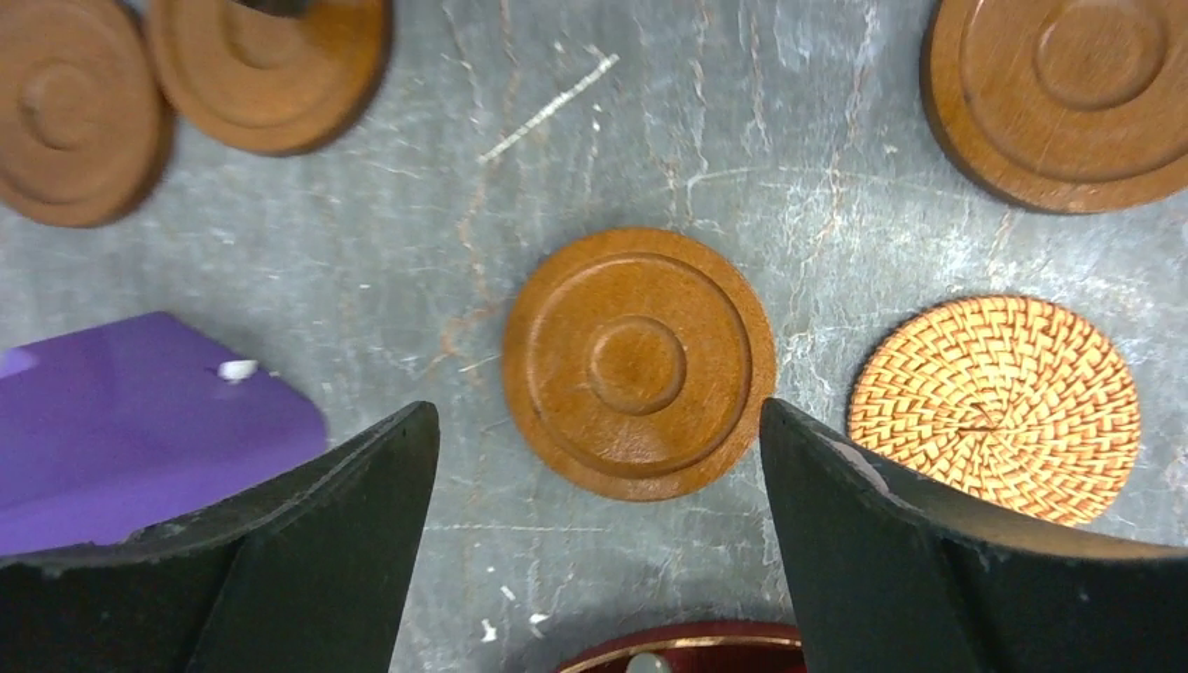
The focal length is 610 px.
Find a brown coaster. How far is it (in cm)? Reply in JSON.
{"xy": [636, 337], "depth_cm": 24.3}
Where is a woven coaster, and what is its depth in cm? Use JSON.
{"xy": [996, 398], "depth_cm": 22.3}
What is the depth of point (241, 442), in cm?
23.4
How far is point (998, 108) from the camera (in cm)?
20.9
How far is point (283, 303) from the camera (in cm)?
27.5
